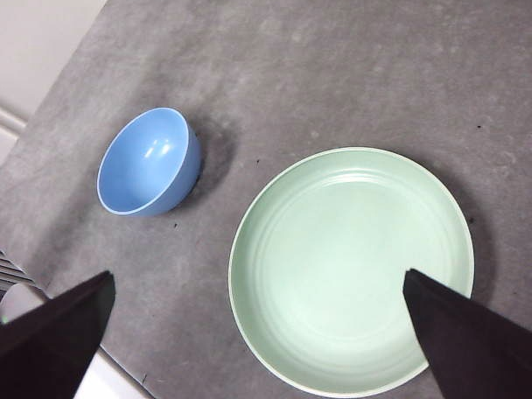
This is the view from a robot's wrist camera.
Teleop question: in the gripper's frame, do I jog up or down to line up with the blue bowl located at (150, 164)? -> down
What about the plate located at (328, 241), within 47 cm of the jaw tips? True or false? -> true
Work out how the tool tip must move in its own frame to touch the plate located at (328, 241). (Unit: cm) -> 6.1 cm to the right, 9.7 cm down, 20.2 cm forward
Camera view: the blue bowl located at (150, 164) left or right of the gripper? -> left
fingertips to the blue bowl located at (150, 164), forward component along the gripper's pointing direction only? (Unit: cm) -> 37.6 cm
